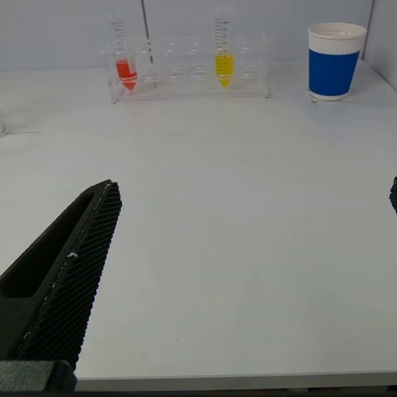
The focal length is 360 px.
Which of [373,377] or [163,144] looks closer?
[373,377]

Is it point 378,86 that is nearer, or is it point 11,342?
point 11,342

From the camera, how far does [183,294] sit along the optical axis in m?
0.256

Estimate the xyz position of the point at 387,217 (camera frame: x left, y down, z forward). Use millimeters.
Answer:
(-166, 17, 301)

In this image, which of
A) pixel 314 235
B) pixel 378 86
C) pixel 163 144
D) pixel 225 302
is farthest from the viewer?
pixel 378 86

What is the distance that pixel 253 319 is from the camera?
0.234 metres

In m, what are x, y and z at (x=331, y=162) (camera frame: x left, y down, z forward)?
(-0.144, -0.039, 0.377)

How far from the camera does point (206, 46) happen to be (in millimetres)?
663

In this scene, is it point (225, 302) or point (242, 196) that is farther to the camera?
point (242, 196)

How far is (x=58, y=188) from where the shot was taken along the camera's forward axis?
14.89 inches

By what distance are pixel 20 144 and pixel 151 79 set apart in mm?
207

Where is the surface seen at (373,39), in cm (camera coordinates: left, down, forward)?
(-30.6, -27.7, 60.1)

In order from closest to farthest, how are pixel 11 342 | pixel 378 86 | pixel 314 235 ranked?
pixel 11 342
pixel 314 235
pixel 378 86

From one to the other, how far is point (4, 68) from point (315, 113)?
0.594 metres

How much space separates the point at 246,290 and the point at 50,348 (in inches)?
7.46

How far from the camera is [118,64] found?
534mm

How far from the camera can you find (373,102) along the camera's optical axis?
493 millimetres

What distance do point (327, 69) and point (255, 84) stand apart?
0.359ft

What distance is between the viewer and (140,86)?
554 mm

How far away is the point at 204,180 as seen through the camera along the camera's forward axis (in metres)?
0.368

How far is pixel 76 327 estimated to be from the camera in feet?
0.298

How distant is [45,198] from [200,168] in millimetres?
157

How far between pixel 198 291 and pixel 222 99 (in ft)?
1.150
